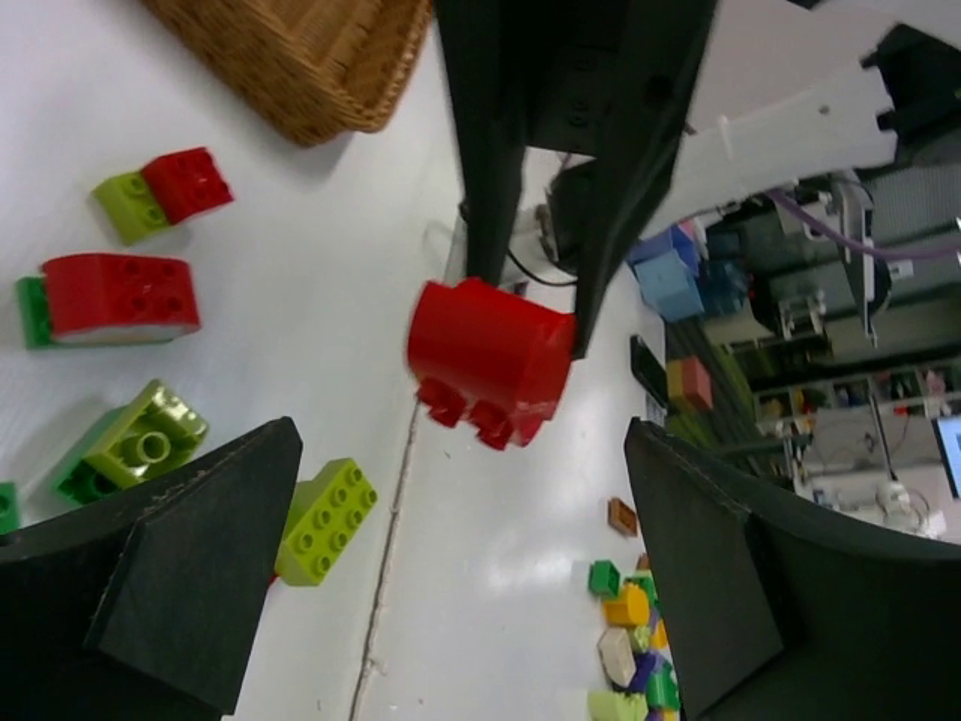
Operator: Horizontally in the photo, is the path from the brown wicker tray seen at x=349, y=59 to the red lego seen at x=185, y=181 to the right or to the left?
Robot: left
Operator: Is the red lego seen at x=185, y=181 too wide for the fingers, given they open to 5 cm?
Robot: No
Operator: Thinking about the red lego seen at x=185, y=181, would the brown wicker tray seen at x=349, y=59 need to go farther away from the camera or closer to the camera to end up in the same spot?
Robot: closer
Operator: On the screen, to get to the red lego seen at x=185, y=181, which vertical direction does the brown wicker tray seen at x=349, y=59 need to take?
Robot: down
